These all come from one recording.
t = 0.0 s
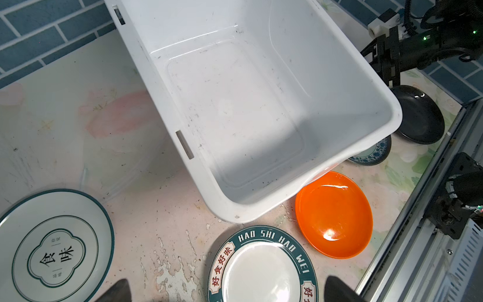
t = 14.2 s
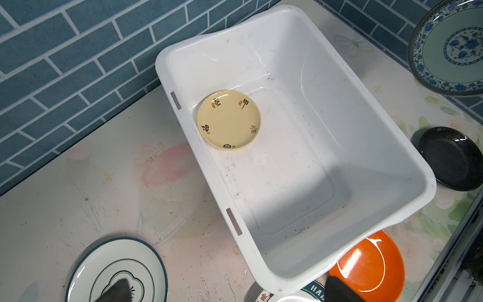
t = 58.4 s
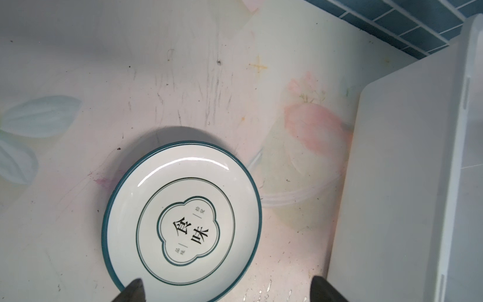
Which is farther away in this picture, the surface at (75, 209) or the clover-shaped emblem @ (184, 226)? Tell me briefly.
the clover-shaped emblem @ (184, 226)
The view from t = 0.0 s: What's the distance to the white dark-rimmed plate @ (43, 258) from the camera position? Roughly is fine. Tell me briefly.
Maybe 26 centimetres.
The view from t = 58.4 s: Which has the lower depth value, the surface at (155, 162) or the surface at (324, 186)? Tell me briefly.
Should be the surface at (155, 162).
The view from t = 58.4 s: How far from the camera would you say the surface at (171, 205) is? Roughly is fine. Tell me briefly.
Depth: 22 centimetres.
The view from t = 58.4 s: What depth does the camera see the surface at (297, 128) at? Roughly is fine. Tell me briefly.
Somewhere near 33 centimetres.
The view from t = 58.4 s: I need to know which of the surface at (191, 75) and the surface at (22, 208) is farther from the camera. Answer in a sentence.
The surface at (191, 75) sits farther back.
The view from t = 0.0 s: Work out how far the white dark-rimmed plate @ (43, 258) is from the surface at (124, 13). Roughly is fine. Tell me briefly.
Estimated: 36 centimetres.
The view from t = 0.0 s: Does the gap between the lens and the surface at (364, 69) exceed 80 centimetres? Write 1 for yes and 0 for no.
0
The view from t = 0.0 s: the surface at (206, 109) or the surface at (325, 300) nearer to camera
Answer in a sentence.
The closer one is the surface at (325, 300).
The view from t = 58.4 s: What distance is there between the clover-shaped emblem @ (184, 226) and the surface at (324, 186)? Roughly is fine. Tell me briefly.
Somewhere around 24 centimetres.
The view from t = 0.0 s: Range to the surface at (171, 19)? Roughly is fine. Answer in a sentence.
The depth is 42 centimetres.
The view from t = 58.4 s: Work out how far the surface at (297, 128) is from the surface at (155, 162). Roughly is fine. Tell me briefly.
Straight line: 22 centimetres.
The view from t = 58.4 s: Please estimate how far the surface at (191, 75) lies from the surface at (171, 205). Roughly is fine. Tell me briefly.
About 15 centimetres.
